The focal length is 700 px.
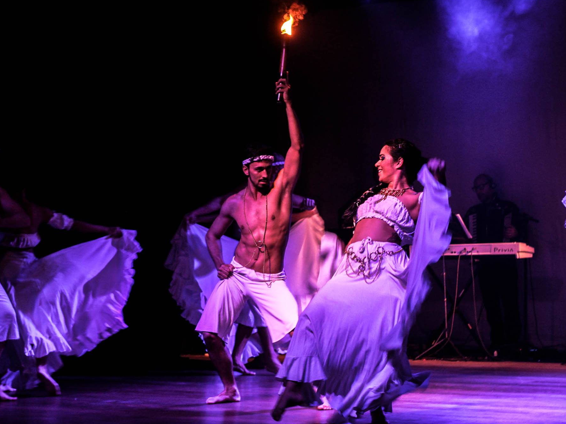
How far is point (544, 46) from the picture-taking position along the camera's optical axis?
9.01m

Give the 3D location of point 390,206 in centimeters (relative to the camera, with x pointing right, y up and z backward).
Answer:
(60, 3, -390)

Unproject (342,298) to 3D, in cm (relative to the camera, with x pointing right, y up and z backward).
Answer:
(31, -46, -372)

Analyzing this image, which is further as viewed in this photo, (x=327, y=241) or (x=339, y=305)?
(x=327, y=241)

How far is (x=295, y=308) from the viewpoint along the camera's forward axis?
5.03 meters

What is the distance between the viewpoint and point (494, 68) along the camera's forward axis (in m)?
9.30

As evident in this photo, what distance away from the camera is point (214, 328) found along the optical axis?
4857 mm

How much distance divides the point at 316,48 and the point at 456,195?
9.65ft

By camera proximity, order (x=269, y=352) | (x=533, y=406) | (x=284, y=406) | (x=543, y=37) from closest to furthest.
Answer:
1. (x=284, y=406)
2. (x=533, y=406)
3. (x=269, y=352)
4. (x=543, y=37)

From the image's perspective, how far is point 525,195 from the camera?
908 cm

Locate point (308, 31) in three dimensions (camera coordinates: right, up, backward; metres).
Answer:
(0.37, 2.64, -10.23)

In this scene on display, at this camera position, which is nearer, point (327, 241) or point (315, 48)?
point (327, 241)

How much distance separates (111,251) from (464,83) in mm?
5499

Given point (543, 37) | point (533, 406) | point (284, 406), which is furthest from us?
point (543, 37)

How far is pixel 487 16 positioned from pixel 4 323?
285 inches

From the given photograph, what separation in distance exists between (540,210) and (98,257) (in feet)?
18.6

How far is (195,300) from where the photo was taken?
6640 mm

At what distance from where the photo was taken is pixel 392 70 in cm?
981

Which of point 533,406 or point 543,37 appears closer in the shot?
point 533,406

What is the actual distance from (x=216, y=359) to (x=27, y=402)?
1359 mm

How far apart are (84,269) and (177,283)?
918 mm

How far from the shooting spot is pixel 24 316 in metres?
5.58

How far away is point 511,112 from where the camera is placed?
917 centimetres
